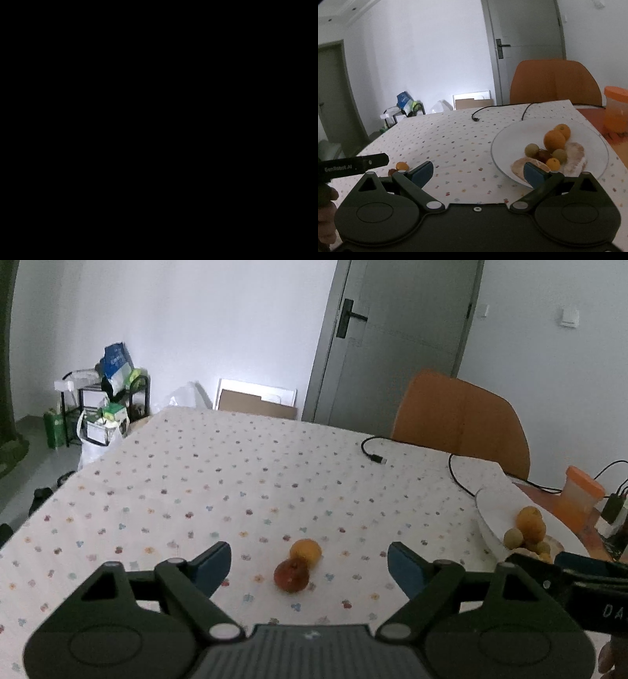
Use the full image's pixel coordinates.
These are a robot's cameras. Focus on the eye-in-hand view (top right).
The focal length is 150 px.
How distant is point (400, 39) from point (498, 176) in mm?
2124

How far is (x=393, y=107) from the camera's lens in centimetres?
188.1

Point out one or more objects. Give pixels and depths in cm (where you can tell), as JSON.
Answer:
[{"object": "white plate", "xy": [501, 139], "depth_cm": 26.2}, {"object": "orange-lidded container", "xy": [617, 110]}]

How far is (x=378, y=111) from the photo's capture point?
2146 millimetres

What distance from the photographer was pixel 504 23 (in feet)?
4.227

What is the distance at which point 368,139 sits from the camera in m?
2.228

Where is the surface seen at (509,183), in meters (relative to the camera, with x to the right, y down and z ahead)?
(0.054, 0.088, 0.205)

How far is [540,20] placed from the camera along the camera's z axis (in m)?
1.173

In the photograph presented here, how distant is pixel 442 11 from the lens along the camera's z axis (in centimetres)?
134.4

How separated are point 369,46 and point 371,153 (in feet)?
7.625

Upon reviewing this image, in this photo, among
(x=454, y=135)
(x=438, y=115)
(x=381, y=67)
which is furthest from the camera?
(x=381, y=67)

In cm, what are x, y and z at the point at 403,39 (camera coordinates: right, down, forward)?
(-94.9, -117.1, 156.8)

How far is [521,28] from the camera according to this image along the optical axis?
1.274 metres

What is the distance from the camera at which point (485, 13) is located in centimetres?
126.7

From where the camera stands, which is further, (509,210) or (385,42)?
(385,42)

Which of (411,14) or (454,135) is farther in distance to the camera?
(411,14)

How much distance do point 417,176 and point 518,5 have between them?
71.08 inches

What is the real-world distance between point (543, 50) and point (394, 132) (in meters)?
1.600
